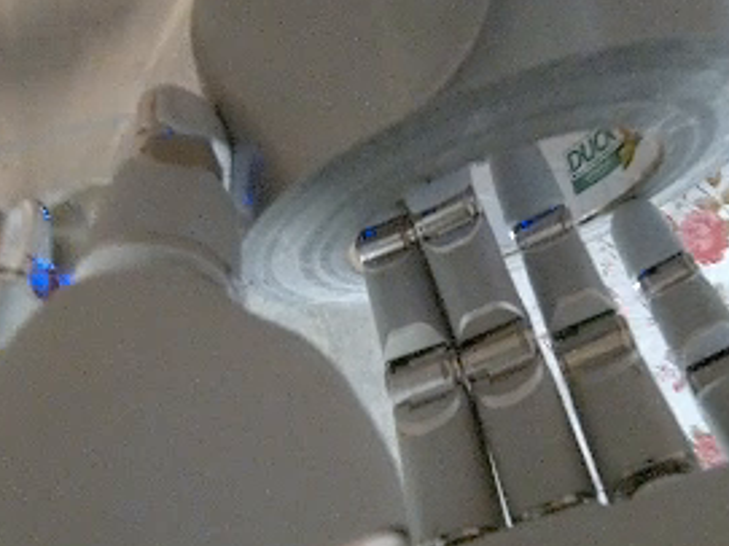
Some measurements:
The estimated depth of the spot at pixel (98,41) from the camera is 0.367 metres.
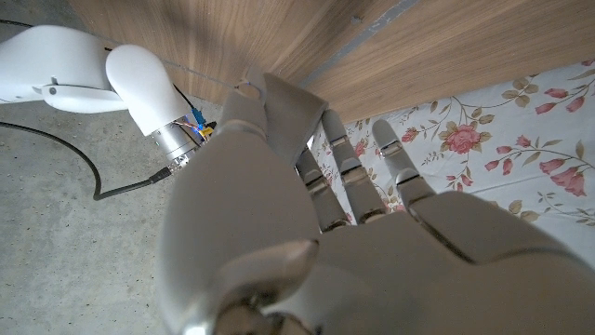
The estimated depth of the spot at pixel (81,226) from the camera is 0.651 metres.
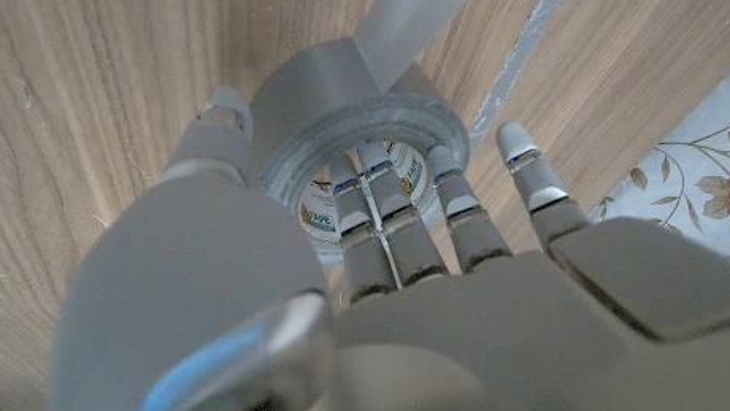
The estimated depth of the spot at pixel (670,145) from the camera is 0.395 metres.
